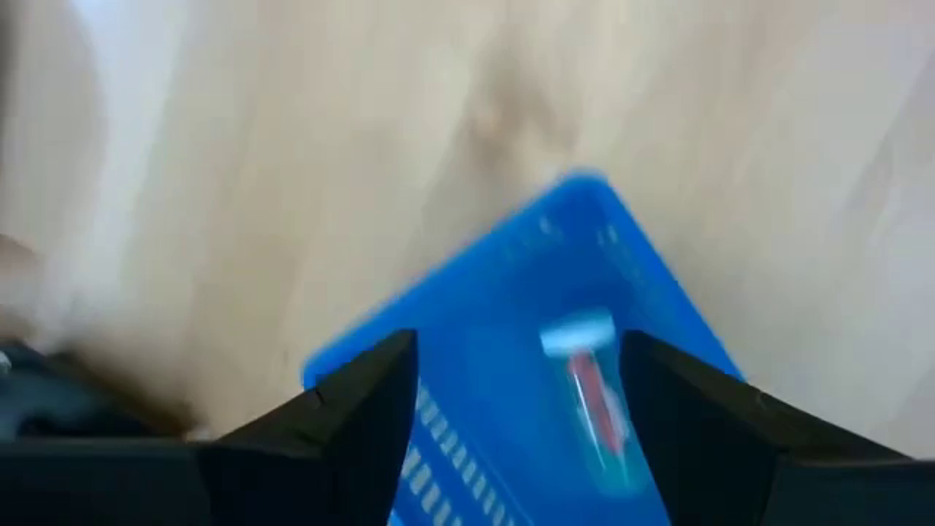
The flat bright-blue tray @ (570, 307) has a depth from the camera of 205 mm.
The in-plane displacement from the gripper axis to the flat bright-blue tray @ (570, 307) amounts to 32 mm to the right and 30 mm down.
